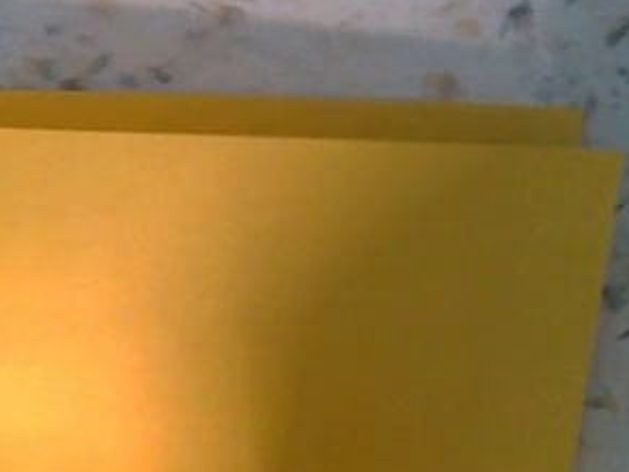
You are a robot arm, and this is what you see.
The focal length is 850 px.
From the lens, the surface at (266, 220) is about 0.080m away.
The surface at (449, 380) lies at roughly 0.079m from the camera.
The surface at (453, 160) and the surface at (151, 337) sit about 0.036m from each other.
